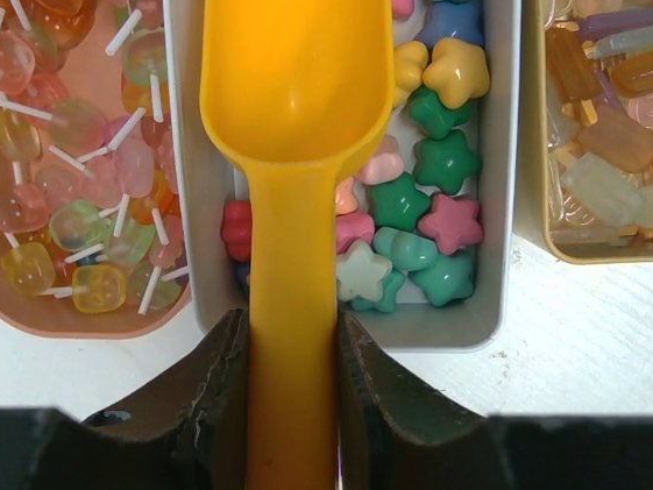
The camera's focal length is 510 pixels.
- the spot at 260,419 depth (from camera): 0.114 metres
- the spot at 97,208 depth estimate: 0.212 metres
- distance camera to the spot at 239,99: 0.157 metres
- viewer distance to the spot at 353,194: 0.196 metres
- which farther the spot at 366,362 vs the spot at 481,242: The spot at 481,242
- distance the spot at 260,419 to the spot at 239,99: 0.096 metres
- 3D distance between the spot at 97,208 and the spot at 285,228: 0.118 metres
